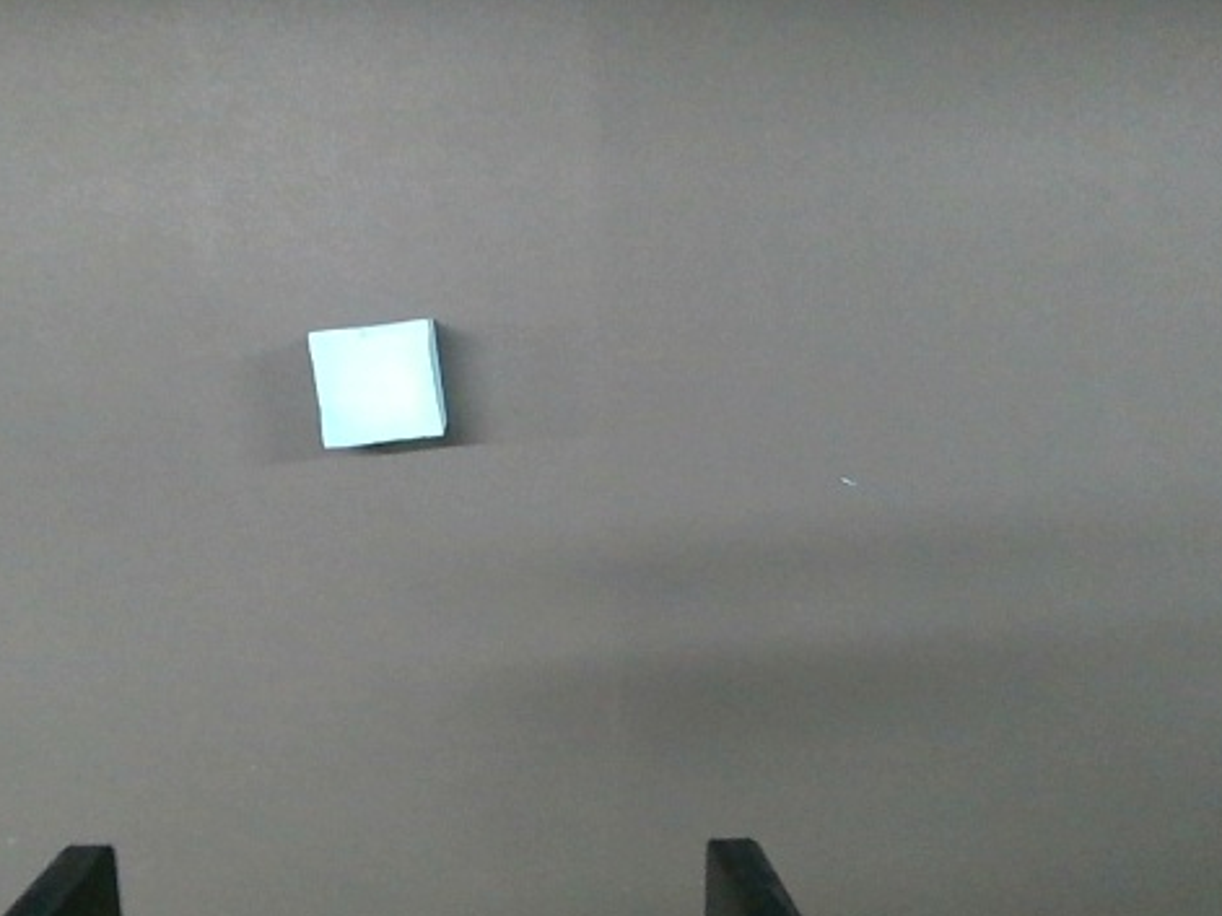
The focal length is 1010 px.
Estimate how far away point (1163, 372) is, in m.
0.560
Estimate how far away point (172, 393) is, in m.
0.567
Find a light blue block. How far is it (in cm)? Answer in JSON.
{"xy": [377, 372], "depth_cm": 50.8}
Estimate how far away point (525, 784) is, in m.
0.614
